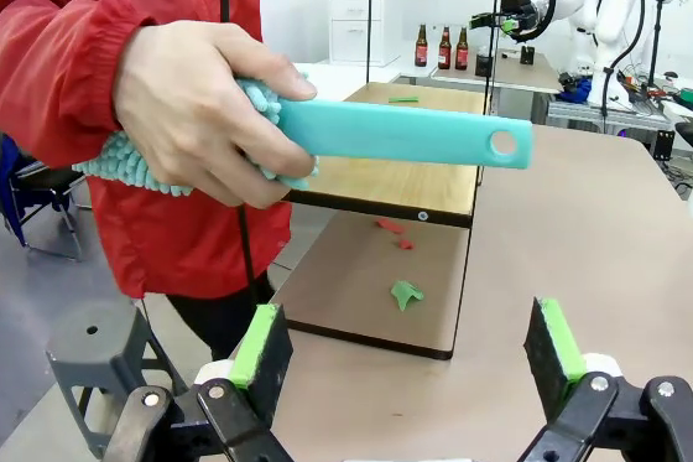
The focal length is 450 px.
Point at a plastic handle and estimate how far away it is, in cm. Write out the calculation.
Pixel: (354, 130)
Opposite edges: (403, 160), (407, 107)
Size in the image = √((407 − 403)² + (160 − 107)²) = 53 px
True size ≈ 2.9 cm
Depth = focal length × true size ÷ size in the image = 450 × 2.9 ÷ 53 = 24.6 cm
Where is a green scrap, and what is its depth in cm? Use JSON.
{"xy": [404, 291], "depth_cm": 49.3}
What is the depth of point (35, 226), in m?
1.895
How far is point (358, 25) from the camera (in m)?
2.119
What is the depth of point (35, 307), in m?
1.365
